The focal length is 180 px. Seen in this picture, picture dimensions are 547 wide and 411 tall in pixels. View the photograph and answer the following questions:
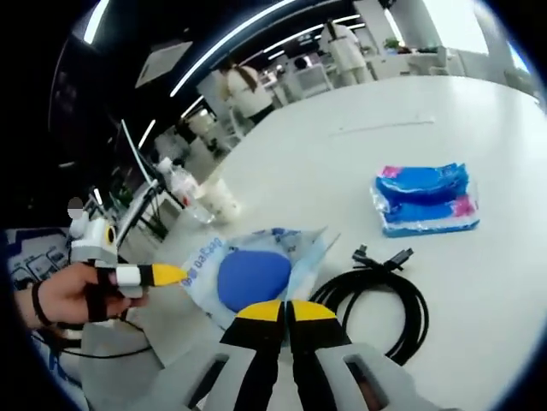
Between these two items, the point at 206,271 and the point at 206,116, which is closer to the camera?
the point at 206,271

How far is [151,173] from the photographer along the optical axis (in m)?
0.483

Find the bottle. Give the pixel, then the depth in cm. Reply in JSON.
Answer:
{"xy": [182, 190], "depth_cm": 33.3}

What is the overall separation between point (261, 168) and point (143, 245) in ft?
4.518

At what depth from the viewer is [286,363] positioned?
13.0 cm

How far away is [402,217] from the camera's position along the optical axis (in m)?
0.169

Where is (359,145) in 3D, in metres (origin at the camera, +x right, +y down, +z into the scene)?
(0.153, -0.132, 0.313)

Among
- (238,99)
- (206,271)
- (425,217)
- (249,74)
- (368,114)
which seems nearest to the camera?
(425,217)

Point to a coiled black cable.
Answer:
(380, 305)

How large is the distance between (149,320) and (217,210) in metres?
0.300

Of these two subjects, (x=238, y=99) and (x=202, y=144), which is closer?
(x=238, y=99)

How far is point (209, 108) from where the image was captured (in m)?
3.813

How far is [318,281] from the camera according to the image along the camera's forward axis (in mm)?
181

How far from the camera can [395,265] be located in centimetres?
13.0

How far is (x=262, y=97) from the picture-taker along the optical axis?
1.792 metres

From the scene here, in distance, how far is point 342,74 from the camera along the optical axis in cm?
186.7

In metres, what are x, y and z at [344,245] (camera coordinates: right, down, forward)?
(0.071, 0.037, 0.195)

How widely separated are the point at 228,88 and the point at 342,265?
2.219m

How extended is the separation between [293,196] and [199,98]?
489.0 cm
